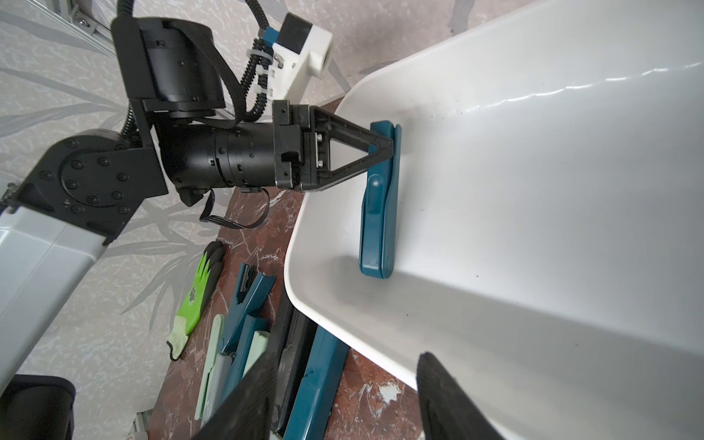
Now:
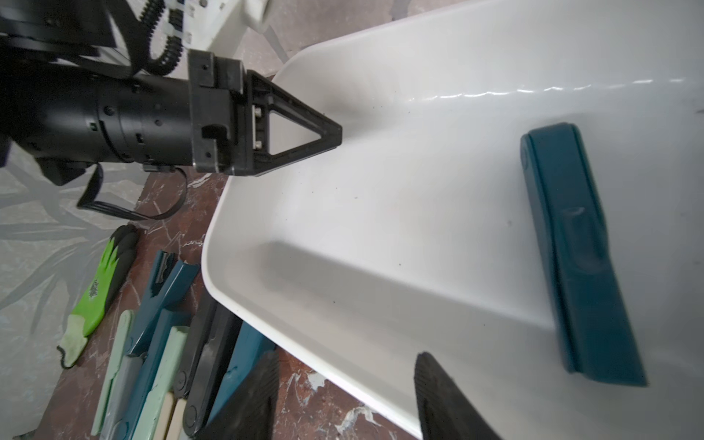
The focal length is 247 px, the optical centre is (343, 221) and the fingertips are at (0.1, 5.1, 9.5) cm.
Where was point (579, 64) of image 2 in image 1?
out of view
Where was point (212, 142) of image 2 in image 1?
[288, 164]
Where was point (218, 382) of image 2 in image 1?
[296, 384]
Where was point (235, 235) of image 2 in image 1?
[310, 250]
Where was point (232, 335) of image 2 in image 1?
[307, 342]
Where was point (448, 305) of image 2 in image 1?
[537, 321]
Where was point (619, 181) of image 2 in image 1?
out of view
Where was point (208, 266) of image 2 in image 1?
[288, 278]
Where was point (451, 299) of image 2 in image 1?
[541, 312]
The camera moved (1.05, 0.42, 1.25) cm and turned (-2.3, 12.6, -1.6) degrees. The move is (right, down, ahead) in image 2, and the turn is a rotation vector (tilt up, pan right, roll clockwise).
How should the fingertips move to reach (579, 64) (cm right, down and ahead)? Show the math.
In image 1: out of view, so can't triangulate
Estimated depth ~ 18.3 cm
Right of the camera ~ 17.5 cm
Down from the camera ~ -10.9 cm
From the fingertips = (right, down, depth) - fingertips = (17.5, -10.9, 18.3) - (0.1, 5.1, 9.5) = (17.4, -16.0, 8.8) cm
Would the fingertips close on that exact spot? no
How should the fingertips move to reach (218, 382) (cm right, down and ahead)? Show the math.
In image 1: (296, 384)
Lens distortion: small
With the camera's turn undone = (296, 384) rotated by (2.3, -12.6, 1.6) degrees = (234, 379)
Disparity in x = 234 - 218 = 16 px
Pixels from centre = 234 - 343 = -109 px
Depth = (focal length * move right - pixels from centre * move ahead) / disparity = (247 * 1.05 - (-109) * 1.25) / 16 = (259.35 - (-136.25)) / 16 = 395.6 / 16 = 24.7 cm
Right of the camera ~ -12.5 cm
Down from the camera ~ 15.0 cm
From the fingertips = (right, down, depth) - fingertips = (-12.5, 15.0, 24.7) - (0.1, 5.1, 9.5) = (-12.6, 9.9, 15.2) cm
Would the fingertips close on that exact spot? no
